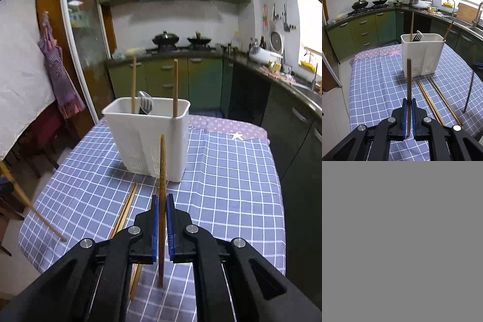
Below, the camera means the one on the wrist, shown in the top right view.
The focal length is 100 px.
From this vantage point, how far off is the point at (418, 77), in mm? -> About 380 mm
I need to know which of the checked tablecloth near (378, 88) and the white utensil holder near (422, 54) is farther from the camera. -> The checked tablecloth
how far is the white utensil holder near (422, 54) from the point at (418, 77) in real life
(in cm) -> About 10.9 cm
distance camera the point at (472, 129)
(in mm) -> About 223 mm
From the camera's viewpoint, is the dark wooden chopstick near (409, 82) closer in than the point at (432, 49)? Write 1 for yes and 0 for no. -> 1
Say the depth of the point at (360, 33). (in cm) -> About 139.7 cm
